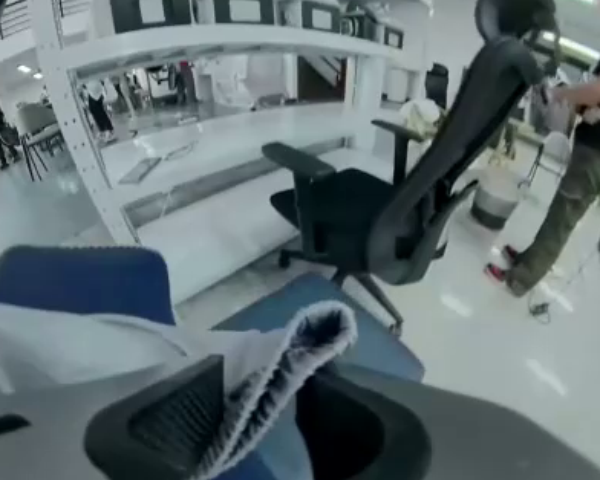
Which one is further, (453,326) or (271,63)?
(271,63)

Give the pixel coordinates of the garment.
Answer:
(285, 373)

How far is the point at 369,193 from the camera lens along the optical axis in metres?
0.938

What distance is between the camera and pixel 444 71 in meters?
2.633

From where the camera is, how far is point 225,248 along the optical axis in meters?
1.032

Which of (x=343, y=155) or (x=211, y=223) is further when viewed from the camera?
(x=343, y=155)

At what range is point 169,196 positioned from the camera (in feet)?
4.245

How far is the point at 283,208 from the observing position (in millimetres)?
863

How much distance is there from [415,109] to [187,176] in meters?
1.468

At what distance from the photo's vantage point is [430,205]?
2.017 ft

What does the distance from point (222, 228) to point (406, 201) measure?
902 millimetres

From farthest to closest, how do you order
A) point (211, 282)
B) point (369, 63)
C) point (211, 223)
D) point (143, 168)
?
1. point (369, 63)
2. point (211, 223)
3. point (211, 282)
4. point (143, 168)

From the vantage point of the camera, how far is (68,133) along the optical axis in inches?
13.09

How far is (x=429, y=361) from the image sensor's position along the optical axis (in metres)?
0.820

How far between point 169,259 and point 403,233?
0.941 metres

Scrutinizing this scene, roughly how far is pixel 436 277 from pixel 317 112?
3.828ft

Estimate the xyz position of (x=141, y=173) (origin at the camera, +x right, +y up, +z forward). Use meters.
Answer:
(-0.447, 0.194, 0.552)

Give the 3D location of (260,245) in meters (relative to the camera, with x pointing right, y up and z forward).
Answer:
(-0.181, -0.025, 1.066)
